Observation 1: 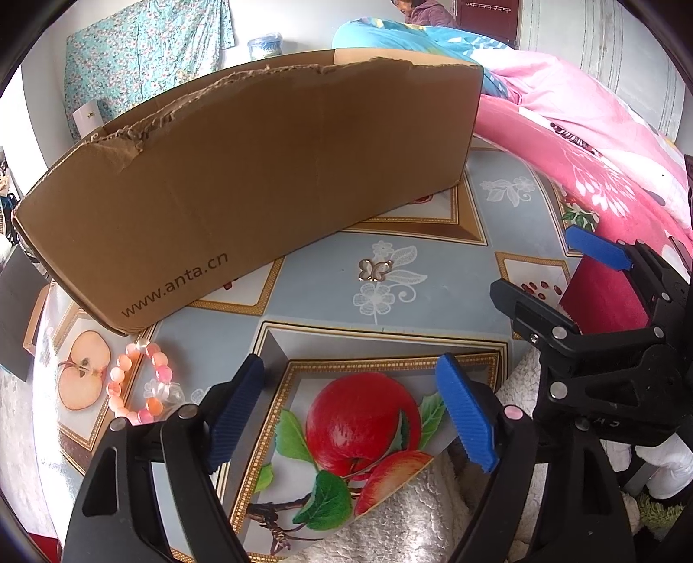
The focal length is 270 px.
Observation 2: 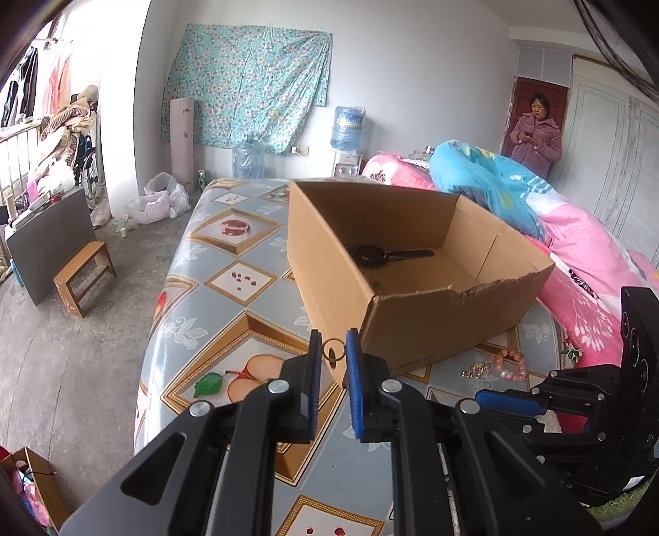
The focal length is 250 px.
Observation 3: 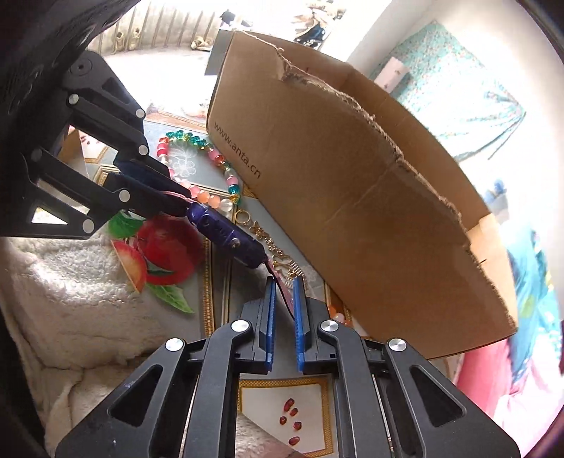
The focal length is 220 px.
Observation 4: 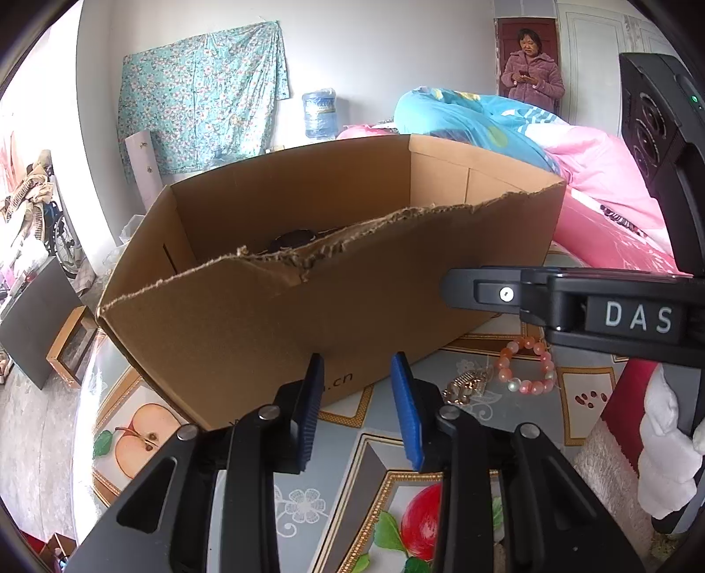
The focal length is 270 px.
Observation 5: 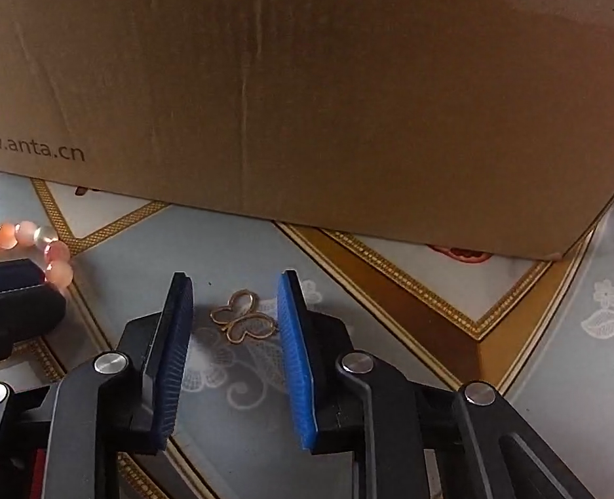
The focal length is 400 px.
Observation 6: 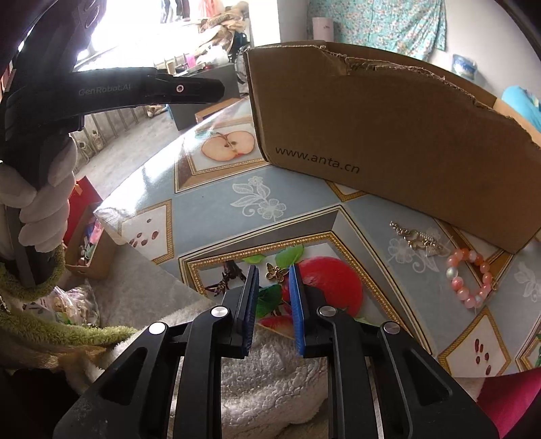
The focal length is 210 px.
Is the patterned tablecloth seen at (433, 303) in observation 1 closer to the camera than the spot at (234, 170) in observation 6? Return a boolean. true
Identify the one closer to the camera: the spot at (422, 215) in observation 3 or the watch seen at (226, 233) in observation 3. the spot at (422, 215) in observation 3
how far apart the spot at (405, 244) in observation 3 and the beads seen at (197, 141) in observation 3 18.7 cm
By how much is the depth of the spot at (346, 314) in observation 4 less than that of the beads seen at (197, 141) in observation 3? 5.4 cm
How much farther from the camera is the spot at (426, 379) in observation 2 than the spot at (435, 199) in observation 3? 14.5 cm
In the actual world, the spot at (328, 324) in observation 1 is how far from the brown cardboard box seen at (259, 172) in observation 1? 8.3 cm
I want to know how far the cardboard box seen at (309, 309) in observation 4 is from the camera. 11.1 cm
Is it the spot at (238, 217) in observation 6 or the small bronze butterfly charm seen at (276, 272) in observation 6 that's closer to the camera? the small bronze butterfly charm seen at (276, 272) in observation 6
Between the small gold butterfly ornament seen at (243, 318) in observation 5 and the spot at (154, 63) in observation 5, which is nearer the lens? the spot at (154, 63) in observation 5
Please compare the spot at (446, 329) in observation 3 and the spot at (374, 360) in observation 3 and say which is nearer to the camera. the spot at (374, 360) in observation 3
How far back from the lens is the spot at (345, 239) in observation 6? 14.4 cm
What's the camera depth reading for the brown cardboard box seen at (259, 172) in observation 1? 11.3 cm
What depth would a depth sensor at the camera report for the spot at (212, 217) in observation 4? 25.3 cm
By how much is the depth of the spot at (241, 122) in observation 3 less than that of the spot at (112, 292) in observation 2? 65.6 cm
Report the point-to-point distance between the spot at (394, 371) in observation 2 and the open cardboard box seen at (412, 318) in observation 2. 7.7 cm
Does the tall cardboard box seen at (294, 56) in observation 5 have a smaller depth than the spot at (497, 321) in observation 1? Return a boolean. true
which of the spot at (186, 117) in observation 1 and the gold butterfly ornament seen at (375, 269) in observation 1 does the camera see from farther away the gold butterfly ornament seen at (375, 269) in observation 1
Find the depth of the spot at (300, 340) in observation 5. 9.1 cm
